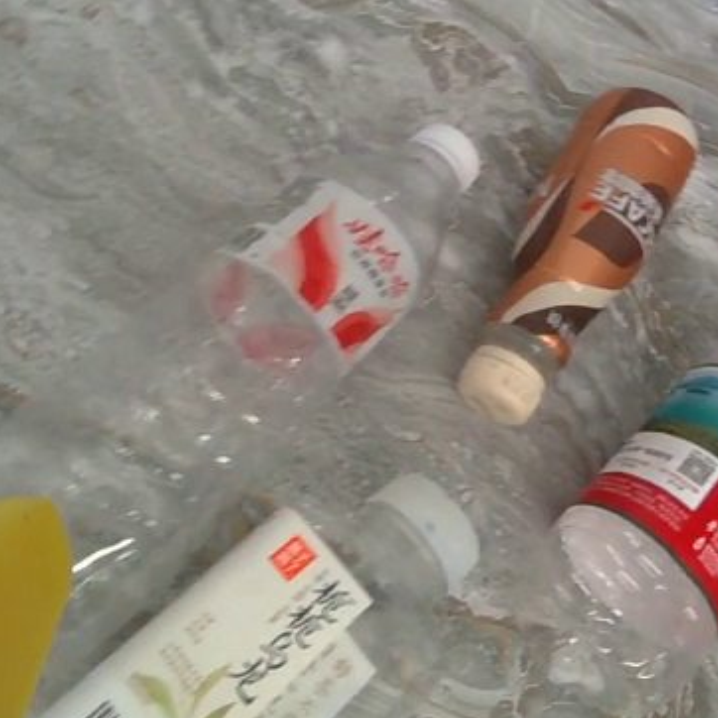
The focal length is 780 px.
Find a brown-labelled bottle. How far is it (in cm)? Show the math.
Position in the image: (601, 211)
Edge pixels: (522, 228), (626, 282)
Apparent size = √((626 - 522)² + (282 - 228)²) = 117 px
Actual size ≈ 4.9 cm
Depth = focal length × actual size / apparent size = 780 × 4.9 / 117 = 32.7 cm
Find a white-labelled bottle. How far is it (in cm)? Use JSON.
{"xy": [235, 627], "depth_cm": 21.0}
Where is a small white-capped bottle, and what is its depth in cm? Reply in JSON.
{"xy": [324, 260], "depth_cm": 25.4}
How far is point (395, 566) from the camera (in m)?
0.239
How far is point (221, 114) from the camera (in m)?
0.345
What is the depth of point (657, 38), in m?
0.486
